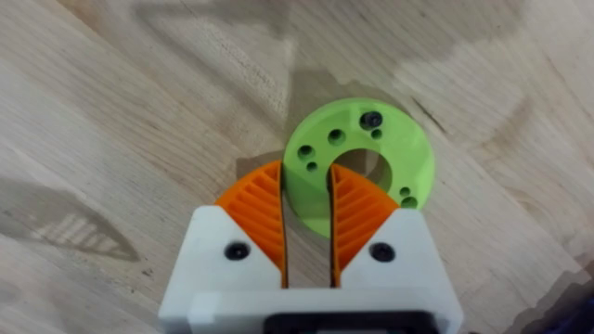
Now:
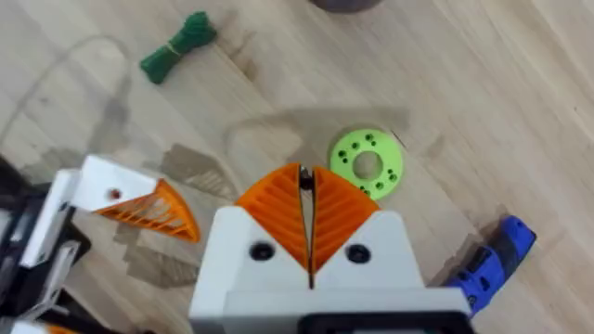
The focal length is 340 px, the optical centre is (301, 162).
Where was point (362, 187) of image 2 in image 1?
hidden
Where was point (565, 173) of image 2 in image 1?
out of view
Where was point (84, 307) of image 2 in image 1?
out of view
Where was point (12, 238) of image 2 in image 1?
out of view
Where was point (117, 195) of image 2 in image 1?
out of view
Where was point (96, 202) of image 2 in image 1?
out of view
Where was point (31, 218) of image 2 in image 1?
out of view
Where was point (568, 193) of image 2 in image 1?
out of view
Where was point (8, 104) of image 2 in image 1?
out of view
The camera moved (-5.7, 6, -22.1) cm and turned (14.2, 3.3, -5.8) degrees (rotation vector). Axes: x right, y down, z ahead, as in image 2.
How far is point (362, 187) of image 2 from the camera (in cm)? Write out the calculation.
Same point in image 1: hidden, so can't triangulate
Depth ≈ 41.7 cm
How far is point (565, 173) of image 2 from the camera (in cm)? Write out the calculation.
Same point in image 1: out of view, so can't triangulate
Depth ≈ 44.1 cm
